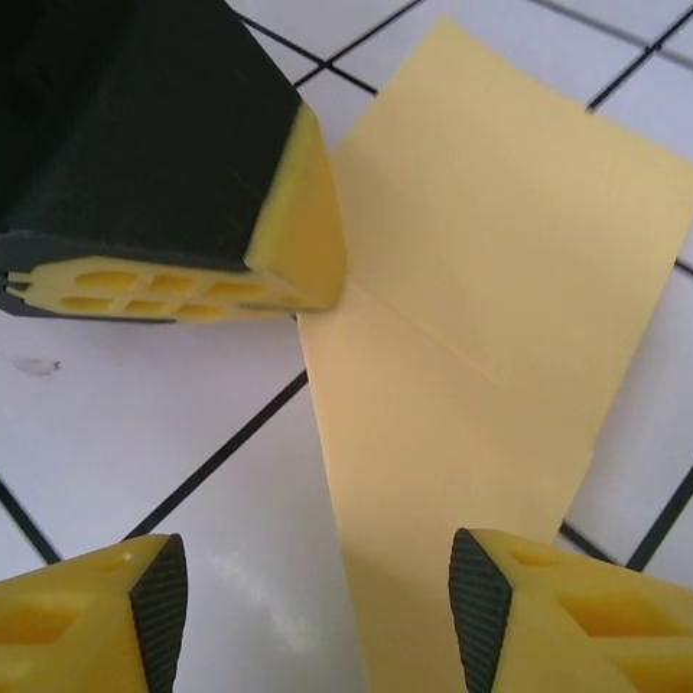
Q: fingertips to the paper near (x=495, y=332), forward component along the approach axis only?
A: About 0.068 m
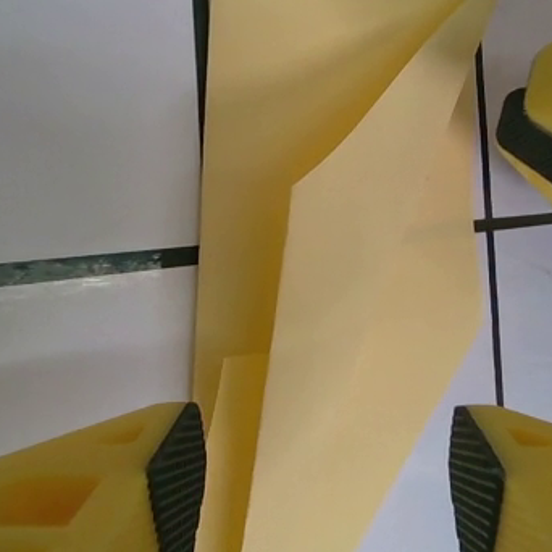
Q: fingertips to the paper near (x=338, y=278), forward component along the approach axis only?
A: About 0.058 m
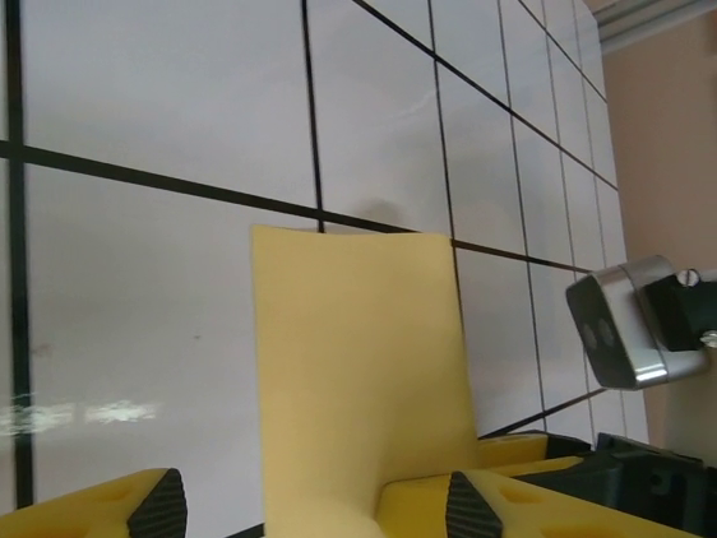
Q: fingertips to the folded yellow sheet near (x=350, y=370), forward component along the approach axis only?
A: About 0.083 m
